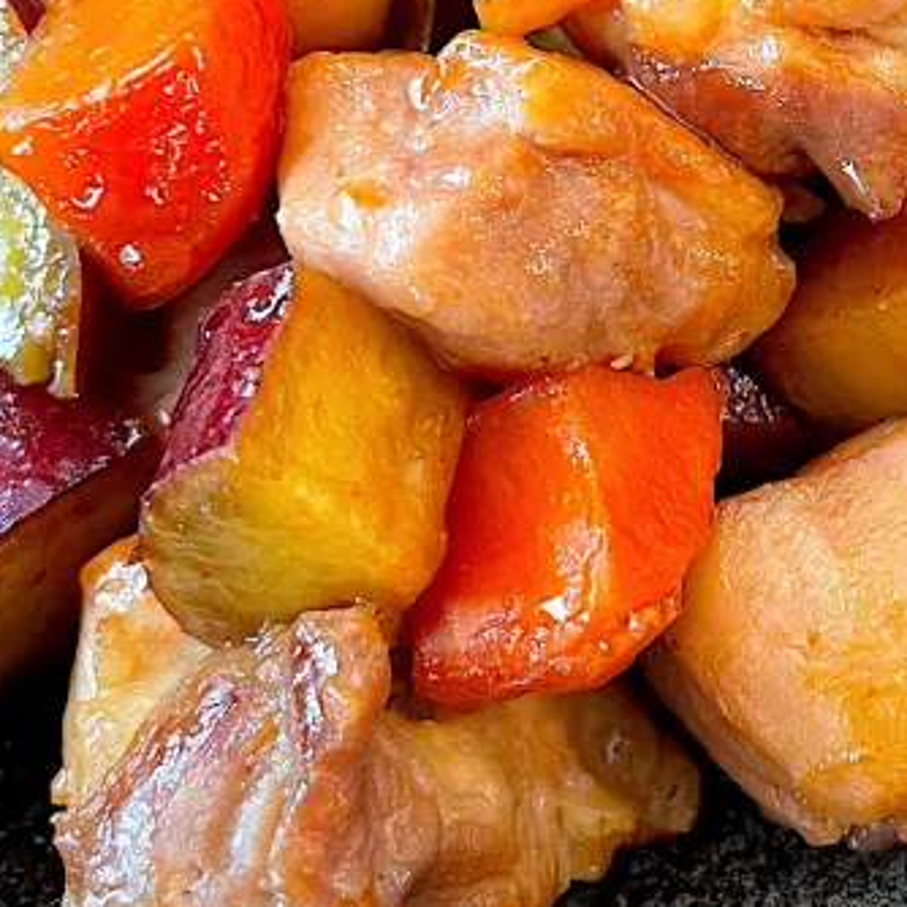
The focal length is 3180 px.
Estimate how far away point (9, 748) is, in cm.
27.5
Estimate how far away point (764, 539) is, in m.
0.26
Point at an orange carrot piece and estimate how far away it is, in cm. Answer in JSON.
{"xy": [153, 109], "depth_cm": 25.1}
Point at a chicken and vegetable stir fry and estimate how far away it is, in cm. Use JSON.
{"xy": [517, 158], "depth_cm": 24.6}
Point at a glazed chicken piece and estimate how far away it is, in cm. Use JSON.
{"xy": [324, 791], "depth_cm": 24.1}
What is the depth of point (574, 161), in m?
0.25
